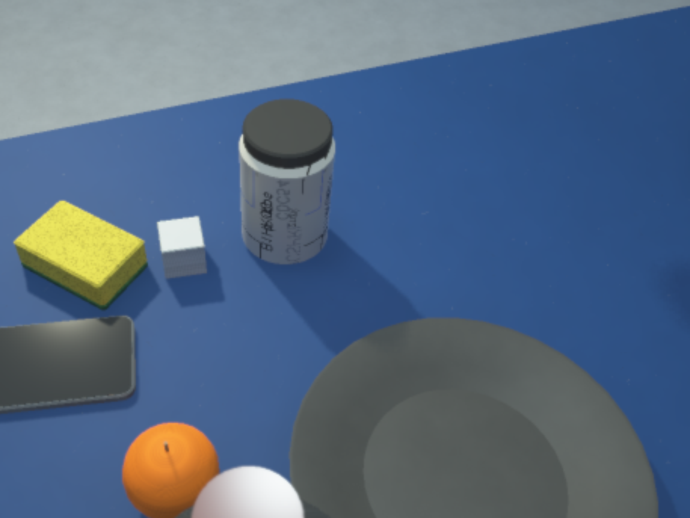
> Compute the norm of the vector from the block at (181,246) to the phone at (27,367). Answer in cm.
15.1 centimetres.
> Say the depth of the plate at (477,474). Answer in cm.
55.9 centimetres.
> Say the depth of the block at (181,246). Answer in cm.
63.4 centimetres.
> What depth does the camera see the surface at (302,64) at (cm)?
210.7 centimetres.
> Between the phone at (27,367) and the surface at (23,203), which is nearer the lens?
The phone at (27,367).
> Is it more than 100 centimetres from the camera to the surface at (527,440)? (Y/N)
N.
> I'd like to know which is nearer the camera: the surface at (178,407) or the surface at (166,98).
The surface at (178,407).
